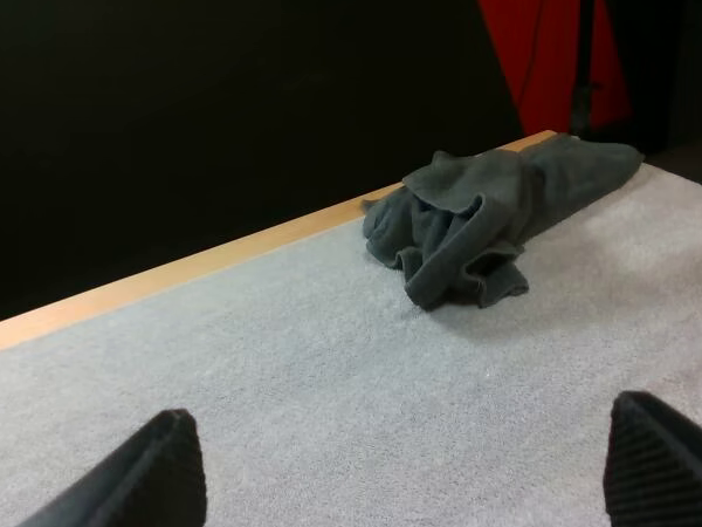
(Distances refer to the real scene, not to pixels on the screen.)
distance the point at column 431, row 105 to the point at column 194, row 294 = 0.801 m
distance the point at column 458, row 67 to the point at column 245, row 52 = 0.441 m
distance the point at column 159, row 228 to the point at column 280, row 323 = 0.620 m
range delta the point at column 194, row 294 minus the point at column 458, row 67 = -0.656 m
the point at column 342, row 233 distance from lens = 0.816 m
